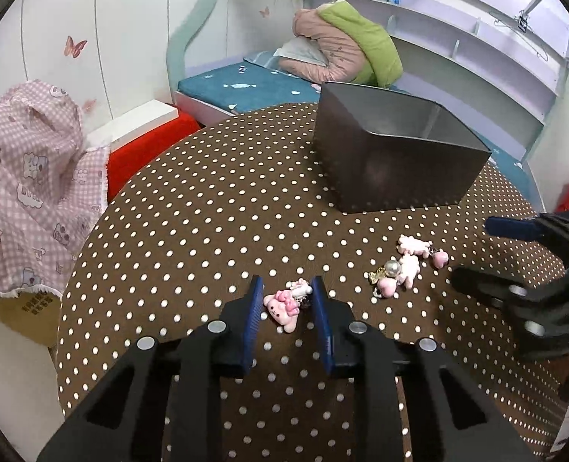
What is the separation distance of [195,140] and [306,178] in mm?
123

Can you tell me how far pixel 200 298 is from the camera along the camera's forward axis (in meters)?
0.12

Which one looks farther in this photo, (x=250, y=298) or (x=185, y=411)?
(x=250, y=298)

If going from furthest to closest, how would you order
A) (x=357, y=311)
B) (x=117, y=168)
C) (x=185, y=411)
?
(x=117, y=168)
(x=357, y=311)
(x=185, y=411)

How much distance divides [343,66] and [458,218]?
45.12 inches

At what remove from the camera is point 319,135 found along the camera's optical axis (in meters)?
0.20

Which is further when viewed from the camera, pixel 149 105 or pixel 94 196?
pixel 149 105

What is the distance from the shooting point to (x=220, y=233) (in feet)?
0.50

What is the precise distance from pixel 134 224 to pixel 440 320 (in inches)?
8.83

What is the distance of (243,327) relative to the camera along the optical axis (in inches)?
3.18

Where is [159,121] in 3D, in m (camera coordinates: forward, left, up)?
(0.884, 0.575, 0.499)

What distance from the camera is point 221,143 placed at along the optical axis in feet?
0.70

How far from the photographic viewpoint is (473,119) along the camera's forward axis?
1.04 m

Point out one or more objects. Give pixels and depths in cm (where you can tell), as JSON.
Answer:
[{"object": "dark grey metal box", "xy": [393, 158], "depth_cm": 13.2}, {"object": "pink checked cloth", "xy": [30, 203]}, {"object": "pink bunny charm", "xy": [282, 311], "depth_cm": 11.9}, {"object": "brown polka-dot table", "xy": [210, 225], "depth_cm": 15.5}, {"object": "pink-green jacket", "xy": [347, 47], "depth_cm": 89.8}]

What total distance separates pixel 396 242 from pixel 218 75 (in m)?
1.39

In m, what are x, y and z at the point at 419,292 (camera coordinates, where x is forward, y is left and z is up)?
(0.134, -0.089, -0.041)

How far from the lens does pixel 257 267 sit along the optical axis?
0.457 feet

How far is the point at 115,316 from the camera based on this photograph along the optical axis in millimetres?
108
